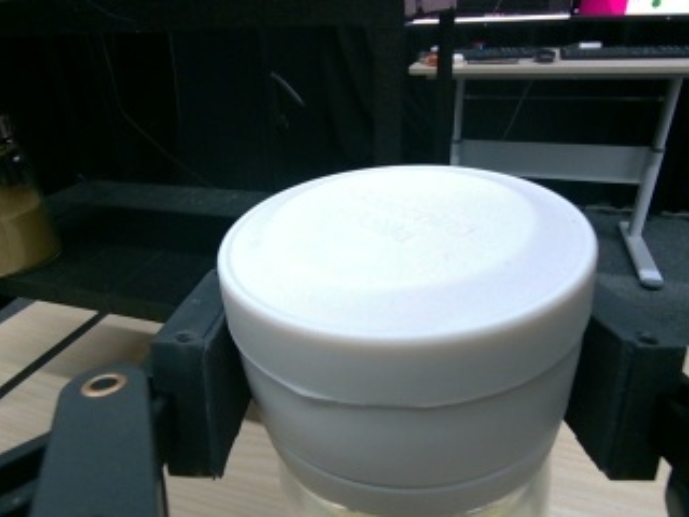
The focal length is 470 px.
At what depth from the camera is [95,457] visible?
0.174 feet

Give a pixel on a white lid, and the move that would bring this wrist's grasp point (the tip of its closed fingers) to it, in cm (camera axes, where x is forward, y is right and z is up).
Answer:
(408,313), offset (-5.4, -0.2, 0.0)

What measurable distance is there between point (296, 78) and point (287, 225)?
1.88 m

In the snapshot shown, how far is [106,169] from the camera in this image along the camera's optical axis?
1641 mm

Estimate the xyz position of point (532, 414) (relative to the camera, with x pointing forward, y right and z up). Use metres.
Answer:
(0.067, 0.027, -0.022)

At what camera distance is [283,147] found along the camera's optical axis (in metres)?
1.93

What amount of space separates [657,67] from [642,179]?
1.976 ft

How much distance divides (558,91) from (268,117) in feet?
3.69

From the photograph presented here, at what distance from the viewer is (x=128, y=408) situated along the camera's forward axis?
6.1cm

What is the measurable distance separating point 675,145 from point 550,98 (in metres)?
0.63

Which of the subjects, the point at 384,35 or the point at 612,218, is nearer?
the point at 384,35

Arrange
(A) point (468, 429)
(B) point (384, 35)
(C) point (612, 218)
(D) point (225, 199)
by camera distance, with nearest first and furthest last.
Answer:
(A) point (468, 429), (B) point (384, 35), (D) point (225, 199), (C) point (612, 218)

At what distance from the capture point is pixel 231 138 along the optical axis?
183.4cm

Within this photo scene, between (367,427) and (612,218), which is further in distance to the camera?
(612,218)

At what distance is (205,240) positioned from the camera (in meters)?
0.37

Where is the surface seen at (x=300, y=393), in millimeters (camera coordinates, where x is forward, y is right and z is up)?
(64, -6, -19)

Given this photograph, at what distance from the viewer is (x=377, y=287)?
0.207ft

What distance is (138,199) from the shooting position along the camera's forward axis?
465 millimetres
